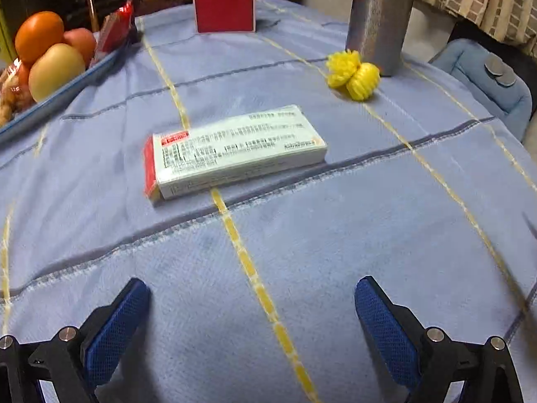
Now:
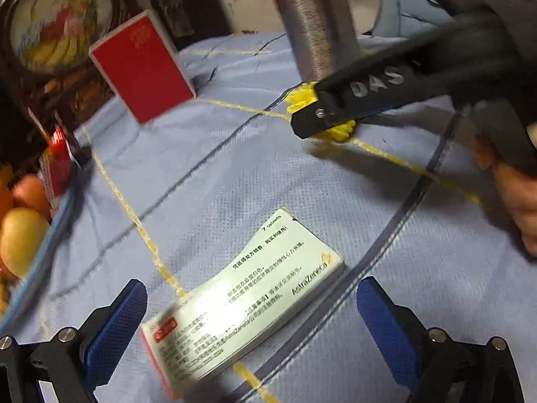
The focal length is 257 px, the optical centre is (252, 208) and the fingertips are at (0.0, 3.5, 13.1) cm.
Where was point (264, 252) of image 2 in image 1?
[273, 118]
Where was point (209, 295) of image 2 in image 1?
[223, 126]
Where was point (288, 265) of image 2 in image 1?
[287, 131]
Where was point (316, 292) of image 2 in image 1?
[298, 160]
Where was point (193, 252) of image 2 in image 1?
[213, 113]
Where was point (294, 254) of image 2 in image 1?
[294, 127]
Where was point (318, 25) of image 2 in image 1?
[377, 21]
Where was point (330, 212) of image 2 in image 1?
[326, 129]
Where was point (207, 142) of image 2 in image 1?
[251, 61]
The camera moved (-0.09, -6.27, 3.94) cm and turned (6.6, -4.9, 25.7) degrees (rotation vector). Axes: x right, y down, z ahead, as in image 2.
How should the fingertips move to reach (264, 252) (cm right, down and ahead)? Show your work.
In image 1: (273, 118)
Lens distortion: small
With the camera's turn undone = (273, 118) rotated by (-6.6, 4.9, -25.7) degrees = (260, 144)
Parallax in y = 144 - 252 = -108 px
Pixels from centre = 144 - 208 = -64 px
Depth = (focal length * move down - pixels from centre * move ahead) / parallax = (257 * (-6.27) - (-64) * 3.94) / (-108) = (-1611.39 - (-252.16)) / (-108) = -1359.23 / (-108) = 12.6 cm
Right of the camera = (x - centre x) * depth / focal length = (264 - 252) * 12.6 / 257 = 0.6 cm
Down from the camera = (y - centre y) * depth / focal length = (252 - 208) * 12.6 / 257 = 2.2 cm
From the fingertips = (right, down, depth) - fingertips = (0.6, 2.2, 12.6) - (0.0, 3.5, 13.1) = (0.6, -1.3, -0.5) cm
If I closed now, would that point be between the fingertips? maybe
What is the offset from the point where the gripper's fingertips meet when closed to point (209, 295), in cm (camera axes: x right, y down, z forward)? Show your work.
In image 1: (223, 126)
Lens distortion: small
With the camera's turn undone = (223, 126) rotated by (-6.6, 4.9, -25.7) degrees = (220, 172)
Parallax in y = 172 - 295 = -123 px
Pixels from centre = 172 - 208 = -36 px
Depth = (focal length * move down - pixels from centre * move ahead) / parallax = (257 * (-6.27) - (-36) * 3.94) / (-123) = (-1611.39 - (-141.84)) / (-123) = -1469.55 / (-123) = 11.9 cm
Right of the camera: about -2.1 cm
Down from the camera: about 4.3 cm
From the fingertips = (right, down, depth) - fingertips = (-2.1, 4.3, 11.9) - (0.0, 3.5, 13.1) = (-2.1, 0.8, -1.2) cm
If I closed now, would that point be between the fingertips? maybe
